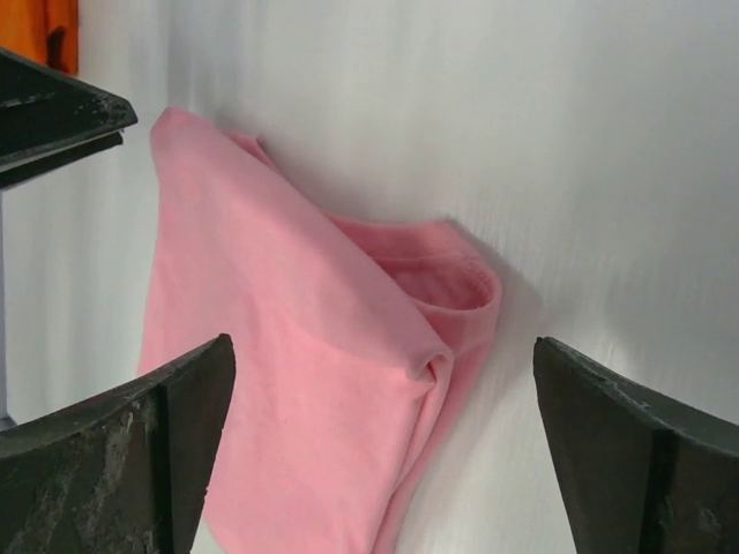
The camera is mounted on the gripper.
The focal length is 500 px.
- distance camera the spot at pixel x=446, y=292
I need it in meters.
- 0.208 m.
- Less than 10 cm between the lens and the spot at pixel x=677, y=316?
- nope
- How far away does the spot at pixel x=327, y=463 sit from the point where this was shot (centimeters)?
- Roughly 23.2 cm from the viewpoint.
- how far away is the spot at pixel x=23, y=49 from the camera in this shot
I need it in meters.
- Roughly 0.451 m from the viewpoint.
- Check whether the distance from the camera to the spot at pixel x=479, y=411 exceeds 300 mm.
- nope
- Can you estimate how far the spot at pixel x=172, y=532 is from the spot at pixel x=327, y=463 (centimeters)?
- Estimated: 12.9 cm.
